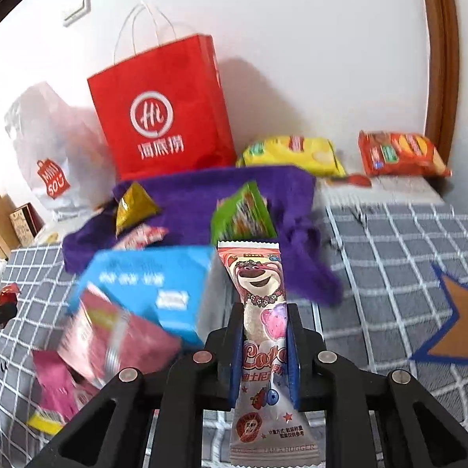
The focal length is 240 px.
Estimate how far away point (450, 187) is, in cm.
43.8
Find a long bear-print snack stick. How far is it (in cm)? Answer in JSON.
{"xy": [260, 320], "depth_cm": 10.2}
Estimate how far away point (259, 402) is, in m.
0.083
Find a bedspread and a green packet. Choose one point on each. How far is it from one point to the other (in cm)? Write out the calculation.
Bedspread: at (398, 264), depth ≈ 24.6 cm
Green packet: at (242, 213), depth ≈ 26.2 cm
Offset in the image plane ≈ 18.5 cm
Depth offset = 26.2 - 24.6 = 1.6 cm
Straight-line distance = √(offset in the image plane² + depth offset²) = √(18.5² + 1.6²) = 18.6 cm
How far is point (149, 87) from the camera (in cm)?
29.7
